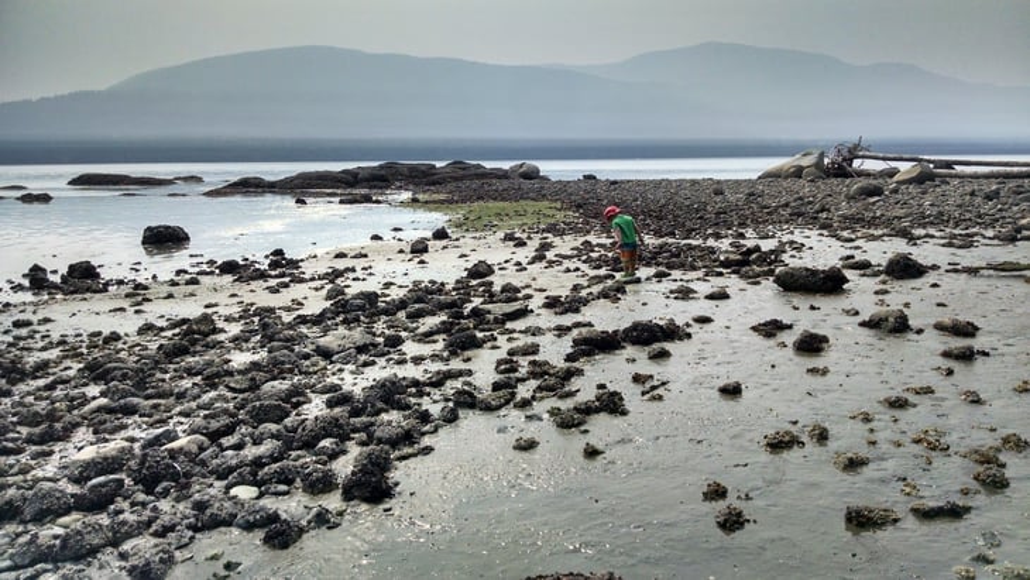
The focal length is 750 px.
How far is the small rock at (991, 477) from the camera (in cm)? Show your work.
Edges: (972, 475), (1010, 483)
Real span ≈ 42.2 cm
Apparent span = √((1010 - 972)² + (483 - 475)²) = 39 px
Distance = focal length × real span / apparent span = 750 × 42.2 / 39 = 811.5 cm
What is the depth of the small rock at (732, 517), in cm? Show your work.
Edges: (718, 528), (743, 509)
Real span ≈ 31.8 cm
Apparent span = √((743 - 718)² + (528 - 509)²) = 31 px
Distance = focal length × real span / apparent span = 750 × 31.8 / 31 = 769.4 cm
